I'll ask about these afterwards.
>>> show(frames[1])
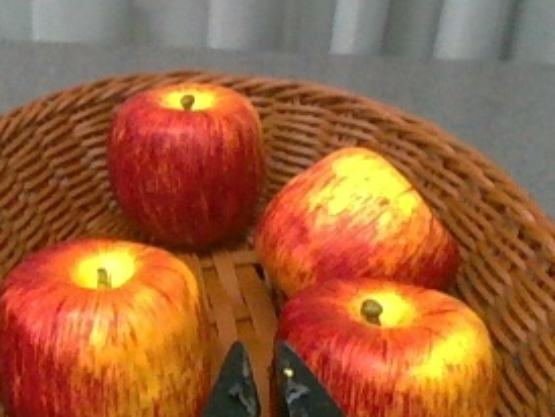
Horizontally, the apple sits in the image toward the left.
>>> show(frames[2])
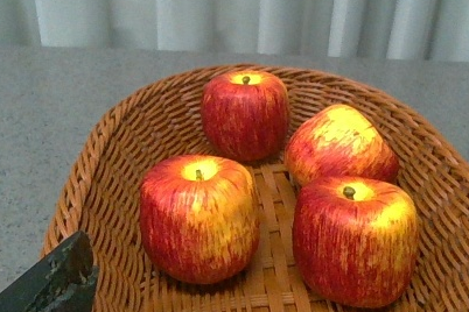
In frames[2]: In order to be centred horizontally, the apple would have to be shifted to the left.
